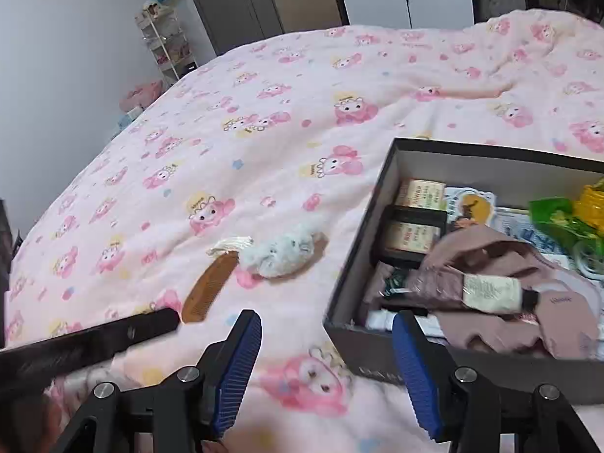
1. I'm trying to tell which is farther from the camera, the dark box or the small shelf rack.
Farther: the small shelf rack
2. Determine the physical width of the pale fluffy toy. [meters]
It's about 0.047 m across.
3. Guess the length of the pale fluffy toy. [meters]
Approximately 0.098 m.
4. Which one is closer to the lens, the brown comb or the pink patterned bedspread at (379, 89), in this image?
Looks like the brown comb.
